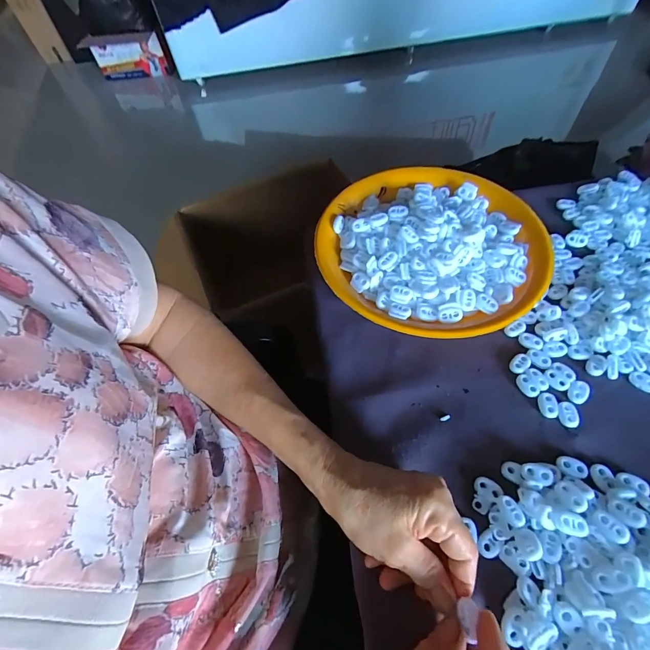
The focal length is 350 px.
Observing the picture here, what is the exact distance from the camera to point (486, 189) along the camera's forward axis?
0.428m

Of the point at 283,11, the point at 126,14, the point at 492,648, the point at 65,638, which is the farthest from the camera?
the point at 126,14

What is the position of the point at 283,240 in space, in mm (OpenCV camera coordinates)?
(-143, -294, 1232)

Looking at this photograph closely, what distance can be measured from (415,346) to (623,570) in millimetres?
215

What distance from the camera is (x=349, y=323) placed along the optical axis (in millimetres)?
378

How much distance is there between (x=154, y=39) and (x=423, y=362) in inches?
106.85

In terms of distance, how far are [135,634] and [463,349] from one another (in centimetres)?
31.8

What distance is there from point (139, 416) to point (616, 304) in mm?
431

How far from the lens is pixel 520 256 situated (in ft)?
1.213

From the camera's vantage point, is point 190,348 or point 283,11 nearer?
point 190,348

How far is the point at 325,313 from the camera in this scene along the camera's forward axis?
37.9 cm

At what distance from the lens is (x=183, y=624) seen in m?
0.198

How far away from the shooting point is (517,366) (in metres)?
0.335

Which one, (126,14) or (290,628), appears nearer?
(290,628)

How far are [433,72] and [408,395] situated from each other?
7.947 ft

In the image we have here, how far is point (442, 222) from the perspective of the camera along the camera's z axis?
375mm

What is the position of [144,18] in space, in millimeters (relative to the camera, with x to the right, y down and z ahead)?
(-1067, -1814, 2097)

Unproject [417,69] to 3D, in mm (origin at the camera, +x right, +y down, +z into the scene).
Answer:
(537, -1485, 2060)

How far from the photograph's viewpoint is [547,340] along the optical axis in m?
0.349

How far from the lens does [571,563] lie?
0.807ft

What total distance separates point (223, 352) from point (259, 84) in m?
2.166

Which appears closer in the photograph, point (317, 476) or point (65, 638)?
point (65, 638)

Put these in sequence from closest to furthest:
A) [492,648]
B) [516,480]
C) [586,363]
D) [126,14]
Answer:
1. [492,648]
2. [516,480]
3. [586,363]
4. [126,14]
